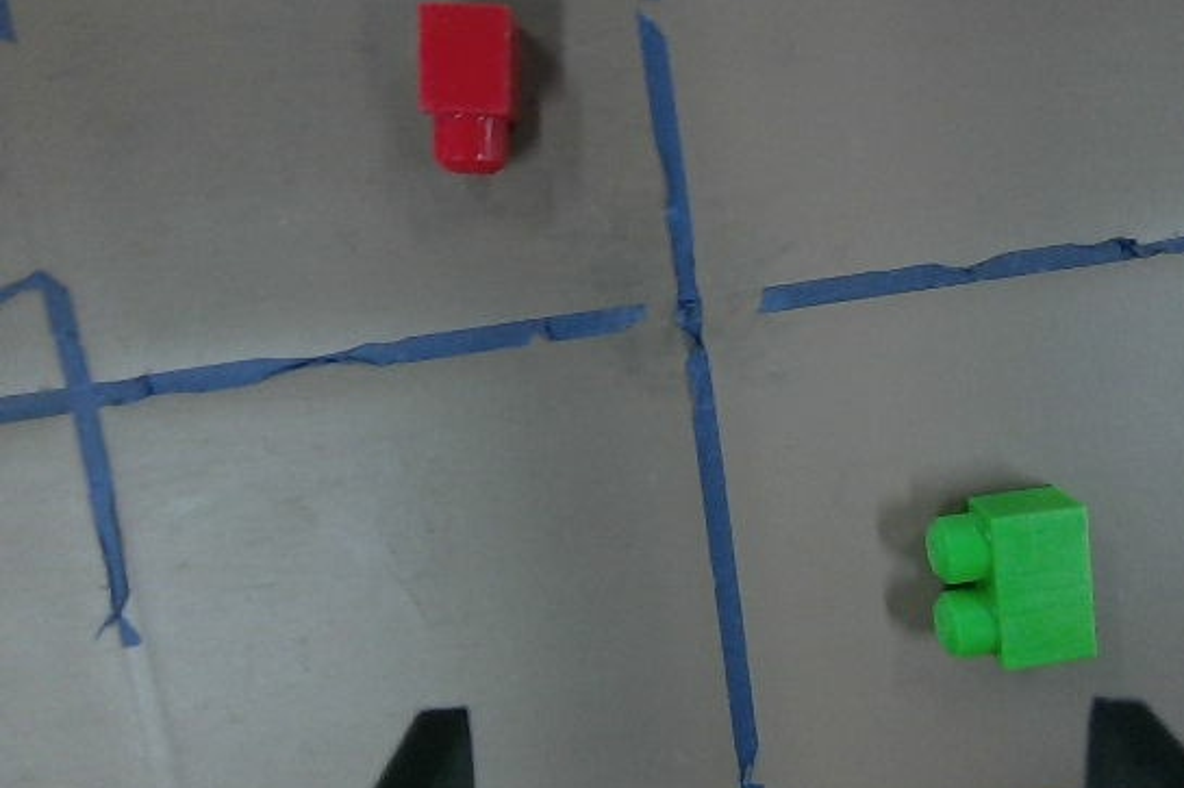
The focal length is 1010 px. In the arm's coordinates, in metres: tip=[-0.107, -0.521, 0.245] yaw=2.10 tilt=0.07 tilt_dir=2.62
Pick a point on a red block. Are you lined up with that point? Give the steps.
Red block: at (465, 37)
Going straight down, the gripper lands at: (694, 458)
Error right in the image ≈ -0.077 m
Error up in the image ≈ 0.158 m
Image right, in the arm's axes = (cos(yaw), sin(yaw)) = (cos(2.10), sin(2.10)) = (-0.505, 0.863)
Image up, in the arm's axes = (-sin(yaw), cos(yaw)) = (-0.863, -0.505)
Move = error right * image right + error up * image up = -0.077 * (-0.505, 0.863) + 0.158 * (-0.863, -0.505) = (-0.097, -0.146) m
Target = tip + move = (-0.107, -0.521) + (-0.097, -0.146) = (-0.204, -0.667) m
Distance to move = sqrt((-0.097)^2 + (-0.146)^2) = 0.175 m
Lined up (within 0.02 m)? 0.175 >= 0.02, so no
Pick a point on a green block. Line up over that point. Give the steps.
Green block: at (1011, 558)
Going straight down, the gripper lands at: (694, 458)
Error right in the image ≈ 0.119 m
Error up in the image ≈ -0.038 m
Image right, in the arm's axes = (cos(yaw), sin(yaw)) = (cos(2.10), sin(2.10)) = (-0.505, 0.863)
Image up, in the arm's axes = (-sin(yaw), cos(yaw)) = (-0.863, -0.505)
Move = error right * image right + error up * image up = 0.119 * (-0.505, 0.863) + (-0.038) * (-0.863, -0.505) = (-0.027, 0.122) m
Target = tip + move = (-0.107, -0.521) + (-0.027, 0.122) = (-0.134, -0.399) m
Distance to move = sqrt((-0.027)^2 + 0.122^2) = 0.125 m
Already lined up (within 0.02 m)? 0.125 >= 0.02, so no
